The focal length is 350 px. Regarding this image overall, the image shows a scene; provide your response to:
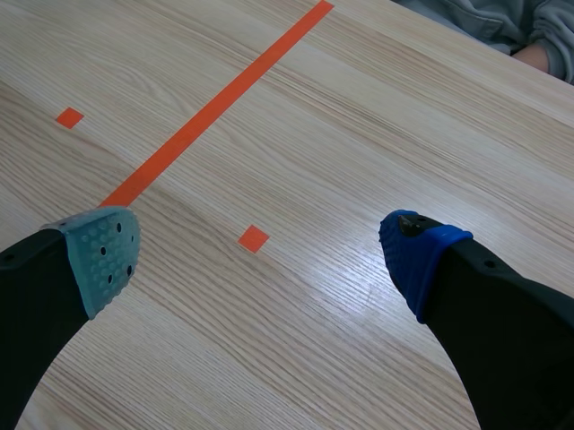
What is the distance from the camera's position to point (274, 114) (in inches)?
14.63

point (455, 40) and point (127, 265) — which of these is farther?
point (455, 40)

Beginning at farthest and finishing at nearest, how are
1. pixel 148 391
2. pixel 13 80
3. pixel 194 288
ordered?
1. pixel 13 80
2. pixel 194 288
3. pixel 148 391

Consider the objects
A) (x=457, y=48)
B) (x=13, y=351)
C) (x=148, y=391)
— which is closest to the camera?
(x=13, y=351)

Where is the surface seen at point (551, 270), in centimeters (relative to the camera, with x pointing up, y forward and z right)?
(-5.4, 32.9, 24.5)

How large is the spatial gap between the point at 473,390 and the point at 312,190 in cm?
26.3

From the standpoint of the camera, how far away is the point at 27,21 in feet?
1.264

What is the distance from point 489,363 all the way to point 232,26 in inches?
17.70

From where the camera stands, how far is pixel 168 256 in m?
0.291

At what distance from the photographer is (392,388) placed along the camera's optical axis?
268 millimetres

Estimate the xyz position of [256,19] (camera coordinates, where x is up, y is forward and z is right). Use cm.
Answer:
(24.3, 43.5, -4.6)

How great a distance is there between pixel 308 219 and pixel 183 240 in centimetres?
11.2

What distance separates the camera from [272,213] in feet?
1.051

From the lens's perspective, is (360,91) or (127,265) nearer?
(127,265)

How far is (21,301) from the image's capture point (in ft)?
0.240

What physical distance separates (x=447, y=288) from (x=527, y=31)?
687 millimetres

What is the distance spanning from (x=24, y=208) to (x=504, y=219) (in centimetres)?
44.3

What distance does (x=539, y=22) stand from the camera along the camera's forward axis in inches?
22.23

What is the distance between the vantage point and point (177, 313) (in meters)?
0.272

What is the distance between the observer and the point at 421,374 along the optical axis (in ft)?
0.900

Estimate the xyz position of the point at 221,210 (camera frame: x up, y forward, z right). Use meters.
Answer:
(0.003, 0.316, -0.064)

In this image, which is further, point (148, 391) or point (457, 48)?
point (457, 48)

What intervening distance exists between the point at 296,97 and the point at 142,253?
22.8 cm
